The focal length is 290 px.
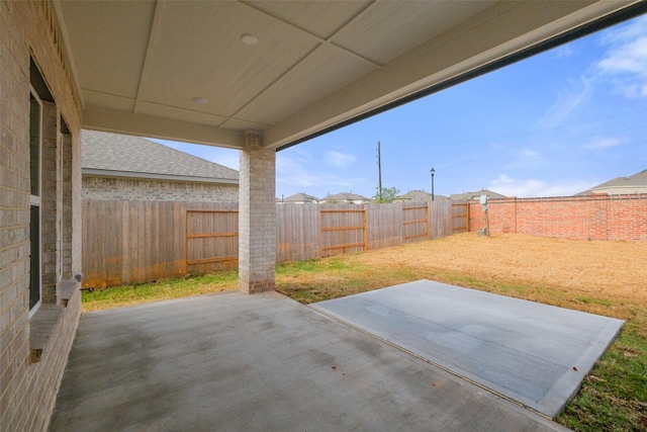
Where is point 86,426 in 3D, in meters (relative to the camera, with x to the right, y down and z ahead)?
(-1.59, 1.41, 1.93)

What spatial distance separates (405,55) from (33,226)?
3.36 meters

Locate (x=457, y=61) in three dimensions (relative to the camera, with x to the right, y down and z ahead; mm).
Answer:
(1078, -1244, 2309)

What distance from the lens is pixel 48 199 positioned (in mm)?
2414

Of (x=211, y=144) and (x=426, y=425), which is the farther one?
(x=211, y=144)

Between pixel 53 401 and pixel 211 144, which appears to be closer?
pixel 53 401

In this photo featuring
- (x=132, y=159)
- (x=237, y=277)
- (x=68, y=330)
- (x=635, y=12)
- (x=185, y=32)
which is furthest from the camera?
(x=132, y=159)

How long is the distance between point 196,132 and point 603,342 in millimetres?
6096

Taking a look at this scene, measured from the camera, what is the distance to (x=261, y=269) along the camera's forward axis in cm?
528

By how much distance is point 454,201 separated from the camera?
1516cm

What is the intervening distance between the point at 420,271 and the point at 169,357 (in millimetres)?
6186

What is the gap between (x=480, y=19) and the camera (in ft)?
7.04

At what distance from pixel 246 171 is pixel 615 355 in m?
5.47

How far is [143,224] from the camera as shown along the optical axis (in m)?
6.23

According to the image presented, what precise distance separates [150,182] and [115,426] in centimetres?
820

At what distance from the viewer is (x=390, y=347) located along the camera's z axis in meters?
3.08

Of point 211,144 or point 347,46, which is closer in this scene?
point 347,46

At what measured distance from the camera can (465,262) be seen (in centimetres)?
868

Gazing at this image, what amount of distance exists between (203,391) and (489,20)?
360 centimetres

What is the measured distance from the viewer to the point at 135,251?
6141 mm

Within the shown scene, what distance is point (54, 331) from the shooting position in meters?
1.78

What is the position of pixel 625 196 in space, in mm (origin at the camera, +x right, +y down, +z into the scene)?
(11681, -744, 11109)

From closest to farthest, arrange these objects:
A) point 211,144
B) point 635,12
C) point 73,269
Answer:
point 635,12 < point 73,269 < point 211,144
